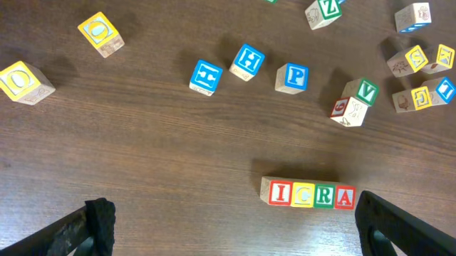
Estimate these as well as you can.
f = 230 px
pre-approach fingertip alignment for the block @ (97, 28) (mm) = 140 to the left, 60 up
end effector tip to the blue-faced cube @ (204, 80) distance (mm) = 196
forward distance from the fingertips along the tool axis to the block @ (97, 28) (mm) = 196
